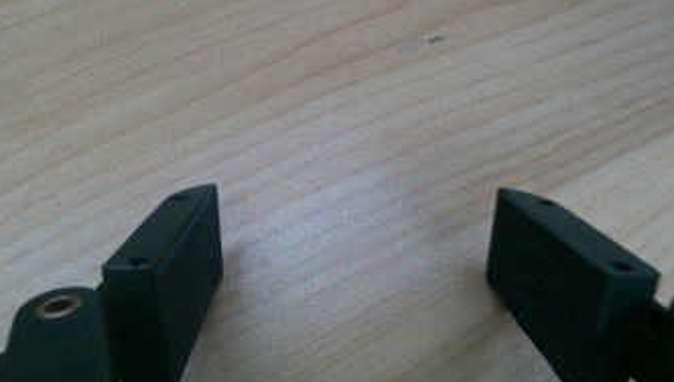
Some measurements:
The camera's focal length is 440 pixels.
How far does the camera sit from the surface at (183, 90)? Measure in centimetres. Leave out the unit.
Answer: 13
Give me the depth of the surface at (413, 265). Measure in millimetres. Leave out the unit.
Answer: 109
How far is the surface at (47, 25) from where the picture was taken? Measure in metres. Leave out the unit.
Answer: 0.14
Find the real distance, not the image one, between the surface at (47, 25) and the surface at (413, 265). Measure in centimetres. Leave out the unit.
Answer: 14
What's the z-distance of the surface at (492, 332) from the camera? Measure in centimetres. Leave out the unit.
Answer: 10
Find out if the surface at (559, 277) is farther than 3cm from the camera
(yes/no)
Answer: yes
